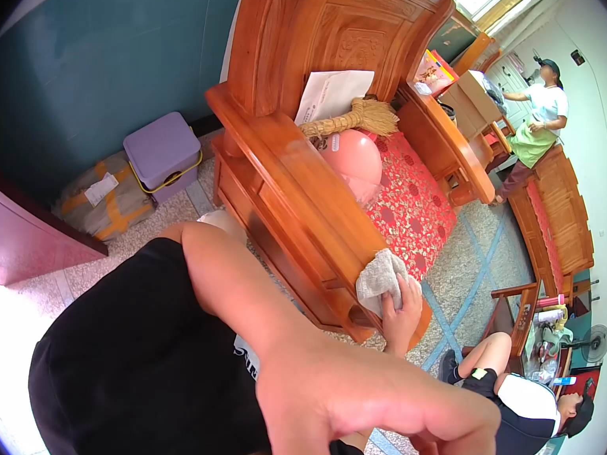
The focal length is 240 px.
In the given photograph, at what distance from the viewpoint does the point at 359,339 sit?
57.9cm

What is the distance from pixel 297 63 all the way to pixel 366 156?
0.292 metres

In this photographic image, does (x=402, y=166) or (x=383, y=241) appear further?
(x=402, y=166)

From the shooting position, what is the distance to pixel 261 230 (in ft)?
2.487

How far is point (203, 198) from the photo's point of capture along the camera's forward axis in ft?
3.114

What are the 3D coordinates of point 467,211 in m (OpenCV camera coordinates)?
(1.274, -0.135, 1.569)

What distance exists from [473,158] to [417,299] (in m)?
0.703

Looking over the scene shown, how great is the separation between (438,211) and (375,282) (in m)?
0.598

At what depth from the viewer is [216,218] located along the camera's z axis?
1.753 feet

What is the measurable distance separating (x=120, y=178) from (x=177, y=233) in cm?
71.1

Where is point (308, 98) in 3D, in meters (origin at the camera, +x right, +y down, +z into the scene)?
(0.009, -0.296, 0.499)

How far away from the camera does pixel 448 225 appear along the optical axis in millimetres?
830

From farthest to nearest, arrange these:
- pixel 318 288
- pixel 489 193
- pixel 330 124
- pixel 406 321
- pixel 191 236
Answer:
1. pixel 489 193
2. pixel 318 288
3. pixel 330 124
4. pixel 406 321
5. pixel 191 236

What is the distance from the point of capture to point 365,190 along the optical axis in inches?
24.13

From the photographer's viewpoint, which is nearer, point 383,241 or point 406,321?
point 406,321

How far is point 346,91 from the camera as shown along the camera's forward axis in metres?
0.589

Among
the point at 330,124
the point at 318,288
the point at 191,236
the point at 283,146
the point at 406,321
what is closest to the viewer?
the point at 191,236

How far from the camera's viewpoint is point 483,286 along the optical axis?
1396 mm

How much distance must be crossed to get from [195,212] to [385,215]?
2.426 ft

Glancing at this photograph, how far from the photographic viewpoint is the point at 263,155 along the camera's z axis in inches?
16.87

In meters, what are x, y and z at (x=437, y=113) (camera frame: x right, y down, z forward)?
(0.495, -0.431, 0.733)

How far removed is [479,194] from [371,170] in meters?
0.514

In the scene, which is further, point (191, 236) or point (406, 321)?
point (406, 321)
